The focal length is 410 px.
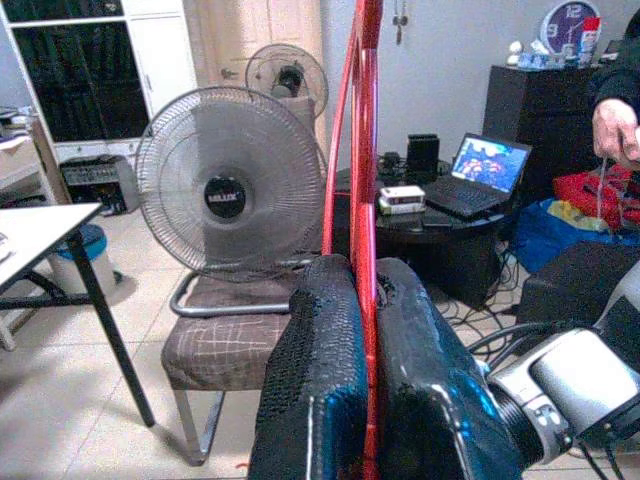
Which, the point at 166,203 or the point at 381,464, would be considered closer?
the point at 381,464

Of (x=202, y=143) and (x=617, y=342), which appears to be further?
(x=202, y=143)

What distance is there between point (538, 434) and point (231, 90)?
2.669ft

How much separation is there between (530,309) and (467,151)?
2.294ft

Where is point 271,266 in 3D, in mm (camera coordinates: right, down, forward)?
(-135, 61, 1038)

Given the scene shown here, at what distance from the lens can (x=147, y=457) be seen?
44.67 inches

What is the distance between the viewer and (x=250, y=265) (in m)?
1.024

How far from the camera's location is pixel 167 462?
1119mm

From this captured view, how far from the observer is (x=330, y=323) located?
6.5 centimetres

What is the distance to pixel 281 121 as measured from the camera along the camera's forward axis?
34.35 inches

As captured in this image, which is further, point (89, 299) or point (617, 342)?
point (89, 299)

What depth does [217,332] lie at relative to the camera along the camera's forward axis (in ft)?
3.285

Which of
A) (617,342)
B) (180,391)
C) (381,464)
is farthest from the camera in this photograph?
(180,391)

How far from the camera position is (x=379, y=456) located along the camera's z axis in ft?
0.215

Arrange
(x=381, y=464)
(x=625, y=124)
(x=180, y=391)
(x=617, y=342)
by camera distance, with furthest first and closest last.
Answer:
(x=180, y=391), (x=625, y=124), (x=617, y=342), (x=381, y=464)

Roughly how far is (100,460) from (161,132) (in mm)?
926

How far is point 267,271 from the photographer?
1.043 m

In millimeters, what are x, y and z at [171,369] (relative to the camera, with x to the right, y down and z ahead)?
(-365, 303, 965)

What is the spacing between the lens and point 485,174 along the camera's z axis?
1.635 meters

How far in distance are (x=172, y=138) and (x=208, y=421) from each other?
0.820 meters

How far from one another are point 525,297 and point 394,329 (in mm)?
1476

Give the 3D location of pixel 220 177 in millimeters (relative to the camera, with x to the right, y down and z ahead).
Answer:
(-229, -143, 889)

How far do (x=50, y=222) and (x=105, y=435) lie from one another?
693 mm
